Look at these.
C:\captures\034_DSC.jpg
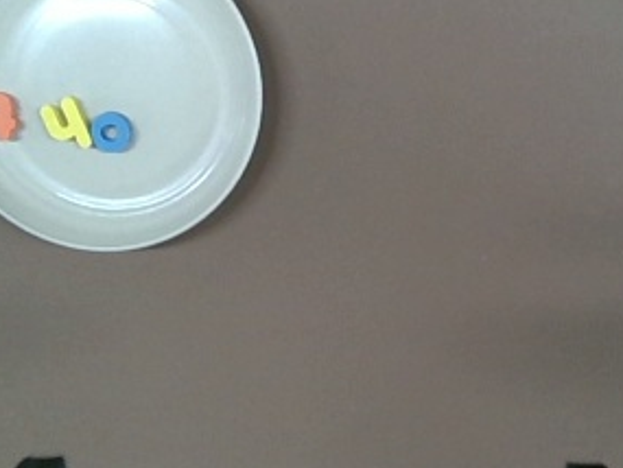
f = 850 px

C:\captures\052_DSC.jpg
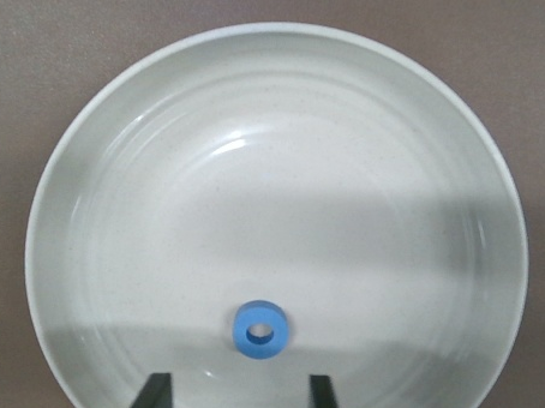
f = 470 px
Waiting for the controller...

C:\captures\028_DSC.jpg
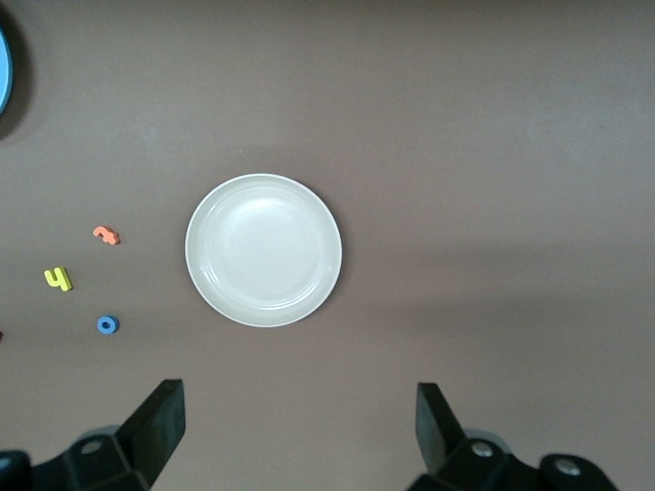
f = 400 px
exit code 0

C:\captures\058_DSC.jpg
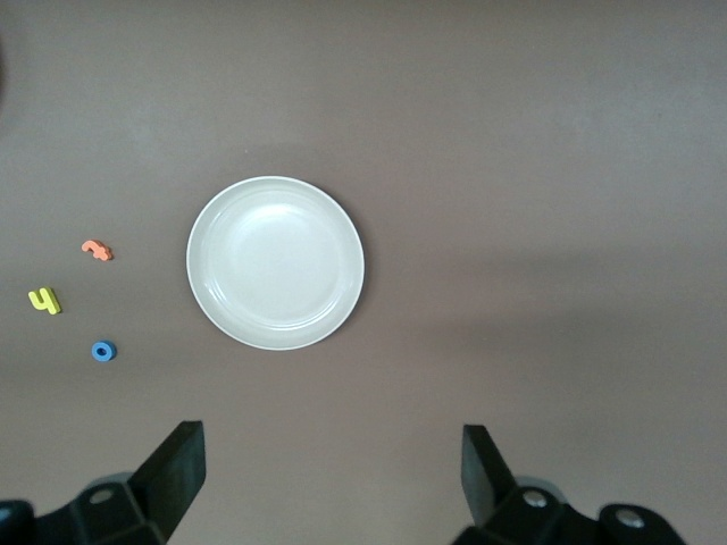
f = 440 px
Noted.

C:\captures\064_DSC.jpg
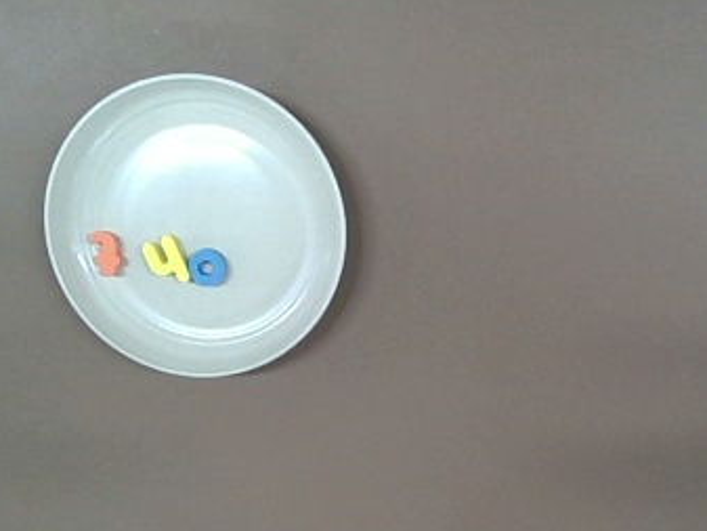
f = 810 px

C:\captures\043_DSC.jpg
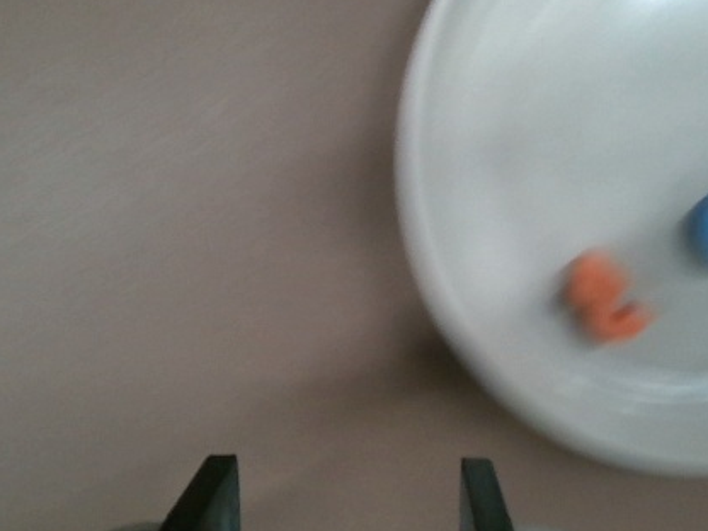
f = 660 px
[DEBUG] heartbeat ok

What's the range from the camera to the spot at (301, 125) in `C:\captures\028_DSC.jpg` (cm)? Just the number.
50.0

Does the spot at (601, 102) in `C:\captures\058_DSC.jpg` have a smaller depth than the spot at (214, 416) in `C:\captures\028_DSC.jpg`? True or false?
True

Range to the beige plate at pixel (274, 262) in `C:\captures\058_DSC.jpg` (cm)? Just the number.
51.3

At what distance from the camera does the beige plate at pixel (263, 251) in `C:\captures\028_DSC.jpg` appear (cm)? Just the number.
52.4

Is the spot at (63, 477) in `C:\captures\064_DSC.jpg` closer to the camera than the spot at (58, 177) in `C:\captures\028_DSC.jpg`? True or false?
False

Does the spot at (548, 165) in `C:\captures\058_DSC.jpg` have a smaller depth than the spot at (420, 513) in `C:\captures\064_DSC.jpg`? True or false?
True

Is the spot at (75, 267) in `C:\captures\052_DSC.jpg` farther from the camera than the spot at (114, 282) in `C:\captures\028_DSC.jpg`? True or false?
False

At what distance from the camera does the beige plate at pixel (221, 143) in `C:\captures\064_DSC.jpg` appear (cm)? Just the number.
56.1

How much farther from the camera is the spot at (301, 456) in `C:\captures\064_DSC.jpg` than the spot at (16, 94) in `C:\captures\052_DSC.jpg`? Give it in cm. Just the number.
39.3

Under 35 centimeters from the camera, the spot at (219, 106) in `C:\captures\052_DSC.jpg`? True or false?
True

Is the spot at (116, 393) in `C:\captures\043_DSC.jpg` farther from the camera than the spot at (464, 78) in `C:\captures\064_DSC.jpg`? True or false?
False

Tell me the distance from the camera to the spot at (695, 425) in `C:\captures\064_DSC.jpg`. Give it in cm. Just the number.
55.5

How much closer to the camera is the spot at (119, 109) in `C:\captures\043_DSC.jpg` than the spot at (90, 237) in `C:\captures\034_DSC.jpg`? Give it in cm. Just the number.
34.0

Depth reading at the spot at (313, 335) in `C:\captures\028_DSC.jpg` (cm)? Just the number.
54.7

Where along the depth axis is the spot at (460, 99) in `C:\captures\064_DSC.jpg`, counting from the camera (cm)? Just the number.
54.4

